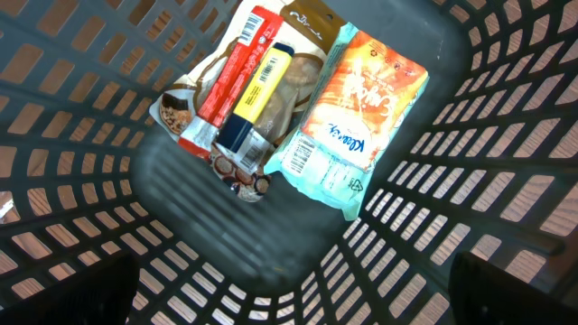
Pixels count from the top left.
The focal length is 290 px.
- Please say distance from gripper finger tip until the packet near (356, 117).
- The gap is 12.1 centimetres.
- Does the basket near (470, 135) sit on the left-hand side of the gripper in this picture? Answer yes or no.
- No.
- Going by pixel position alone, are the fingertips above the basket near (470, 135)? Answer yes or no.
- No.
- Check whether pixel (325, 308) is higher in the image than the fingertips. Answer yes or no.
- No.
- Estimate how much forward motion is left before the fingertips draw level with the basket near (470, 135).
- Approx. 13.6 centimetres.
